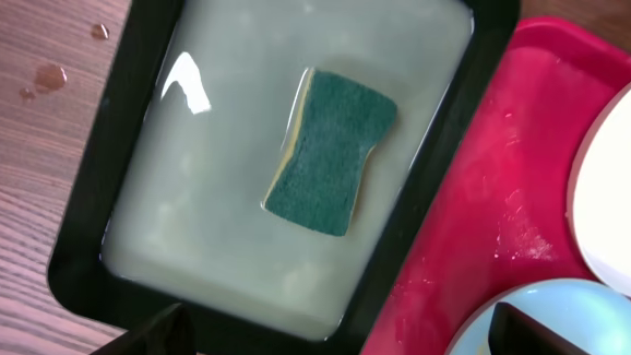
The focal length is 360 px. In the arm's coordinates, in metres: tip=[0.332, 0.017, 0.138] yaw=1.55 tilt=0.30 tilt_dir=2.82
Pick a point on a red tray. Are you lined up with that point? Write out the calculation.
Red tray: pixel (492, 246)
Going straight down, the gripper lands at: (322, 218)
Gap right in the picture ≈ 0.127 m
Gap up in the picture ≈ -0.029 m
Picture right, in the arm's axes = (cos(yaw), sin(yaw)) = (cos(1.55), sin(1.55)) = (0.021, 1.000)
Picture up, in the arm's axes = (-sin(yaw), cos(yaw)) = (-1.000, 0.021)
Move = gap right × picture right + gap up × picture up = 0.127 × (0.021, 1.000) + (-0.029) × (-1.000, 0.021) = (0.032, 0.126) m
New position = tip + move = (0.332, 0.017) + (0.032, 0.126) = (0.364, 0.143) m
Distance to move = √(0.032² + 0.126²) = 0.130 m
Lined up (within 0.02 m)? 0.130 ≥ 0.02, so no
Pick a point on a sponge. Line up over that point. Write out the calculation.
Sponge: pixel (345, 116)
Going straight down, the gripper lands at: (322, 218)
Gap right in the picture ≈ 0.013 m
Gap up in the picture ≈ 0.061 m
Picture right, in the arm's axes = (cos(yaw), sin(yaw)) = (cos(1.55), sin(1.55)) = (0.021, 1.000)
Picture up, in the arm's axes = (-sin(yaw), cos(yaw)) = (-1.000, 0.021)
Move = gap right × picture right + gap up × picture up = 0.013 × (0.021, 1.000) + 0.061 × (-1.000, 0.021) = (-0.061, 0.014) m
New position = tip + move = (0.332, 0.017) + (-0.061, 0.014) = (0.271, 0.031) m
Distance to move = √((-0.061)² + 0.014²) = 0.063 m
Lined up before the move (within 0.02 m)? 0.063 ≥ 0.02, so no
